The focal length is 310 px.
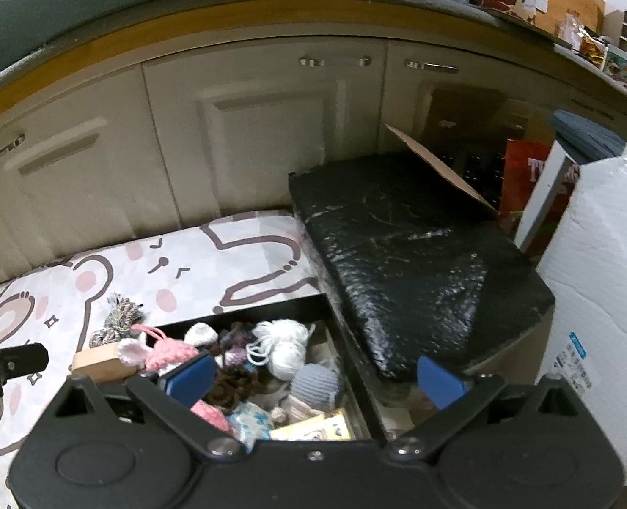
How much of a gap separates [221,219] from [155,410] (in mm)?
480

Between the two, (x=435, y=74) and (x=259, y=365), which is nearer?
(x=259, y=365)

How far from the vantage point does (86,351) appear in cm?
28.8

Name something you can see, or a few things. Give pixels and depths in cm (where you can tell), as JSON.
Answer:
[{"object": "white yarn ball", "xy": [282, 344], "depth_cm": 30.0}, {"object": "grey crochet ball", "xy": [316, 381], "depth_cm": 26.6}, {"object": "white bubble-wrap roll", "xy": [603, 288]}, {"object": "black box", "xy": [269, 308], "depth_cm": 32.1}, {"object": "black bubble-wrapped package", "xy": [412, 255], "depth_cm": 34.5}, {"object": "wooden oval block", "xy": [98, 359], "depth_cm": 28.3}]

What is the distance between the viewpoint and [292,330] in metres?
0.309

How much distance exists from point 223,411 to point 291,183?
0.340 metres

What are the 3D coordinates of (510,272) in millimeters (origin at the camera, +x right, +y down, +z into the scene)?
(235, 18, 322)

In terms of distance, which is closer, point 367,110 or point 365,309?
point 365,309

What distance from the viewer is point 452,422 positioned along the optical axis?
0.192 ft

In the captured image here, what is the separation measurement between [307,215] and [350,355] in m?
0.207

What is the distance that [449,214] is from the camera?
391 mm

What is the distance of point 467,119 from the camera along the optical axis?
0.503 m

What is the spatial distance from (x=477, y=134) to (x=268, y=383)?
569mm

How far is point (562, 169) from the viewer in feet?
1.003

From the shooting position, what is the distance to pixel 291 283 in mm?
427

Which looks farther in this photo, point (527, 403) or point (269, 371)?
point (269, 371)

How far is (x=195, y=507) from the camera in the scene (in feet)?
0.117

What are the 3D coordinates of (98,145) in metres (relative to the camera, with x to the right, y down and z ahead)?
(-0.320, -0.169, 0.368)
